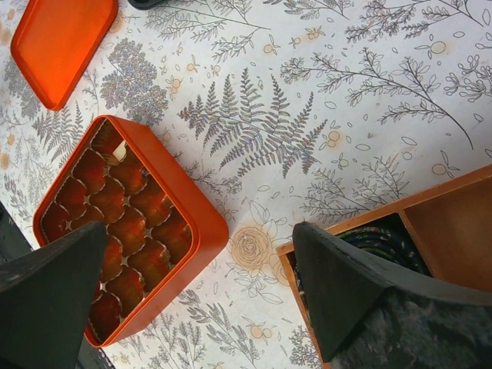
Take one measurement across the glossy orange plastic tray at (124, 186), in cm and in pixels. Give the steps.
Actual span ≈ 19.5 cm
Edges: (63, 166), (172, 299)
Span in the image = √((172 − 63)² + (299 − 166)²) = 172 px
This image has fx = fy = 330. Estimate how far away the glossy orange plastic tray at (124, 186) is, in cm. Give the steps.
Depth = focal length × actual span ÷ span in the image = 330 × 19.5 ÷ 172 = 37.4 cm
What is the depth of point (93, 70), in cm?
45.0
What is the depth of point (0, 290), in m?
0.073
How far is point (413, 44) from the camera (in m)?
0.252
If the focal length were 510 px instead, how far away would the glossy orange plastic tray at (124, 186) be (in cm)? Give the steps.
Depth = focal length × actual span ÷ span in the image = 510 × 19.5 ÷ 172 = 57.8 cm
